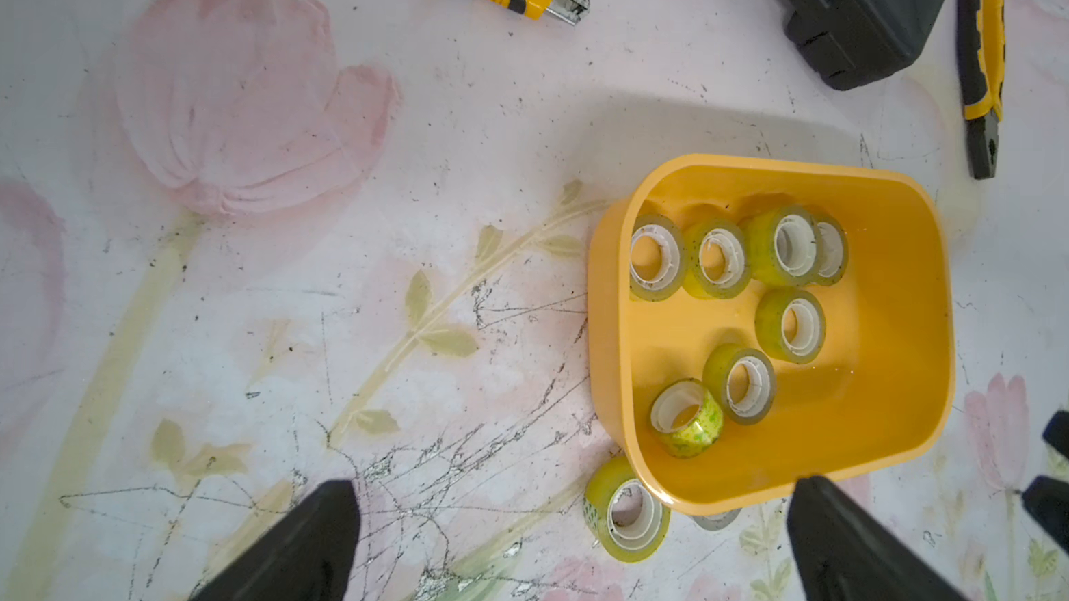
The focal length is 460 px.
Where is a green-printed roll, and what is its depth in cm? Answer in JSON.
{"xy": [799, 347], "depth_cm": 30.9}
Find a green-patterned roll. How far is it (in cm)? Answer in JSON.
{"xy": [717, 245], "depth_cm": 29.8}
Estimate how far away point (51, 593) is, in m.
0.178
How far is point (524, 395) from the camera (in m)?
0.252
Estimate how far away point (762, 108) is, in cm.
32.9
